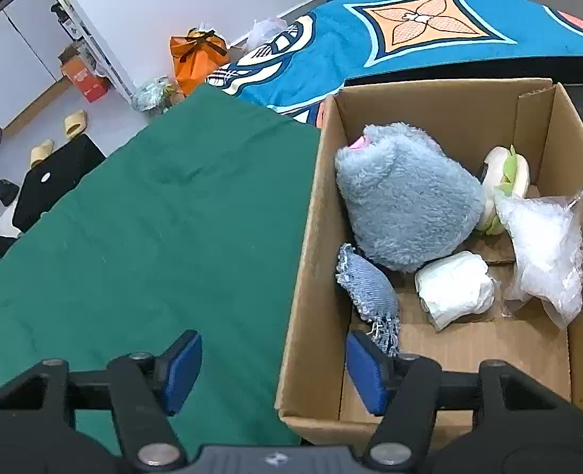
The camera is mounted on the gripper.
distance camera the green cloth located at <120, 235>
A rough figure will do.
38cm

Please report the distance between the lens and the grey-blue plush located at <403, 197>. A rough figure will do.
20cm

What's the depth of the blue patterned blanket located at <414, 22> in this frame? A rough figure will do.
43cm

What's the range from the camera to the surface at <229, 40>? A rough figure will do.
133cm

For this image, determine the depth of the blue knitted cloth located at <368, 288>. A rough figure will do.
19cm

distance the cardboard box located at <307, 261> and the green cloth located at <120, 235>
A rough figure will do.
28cm

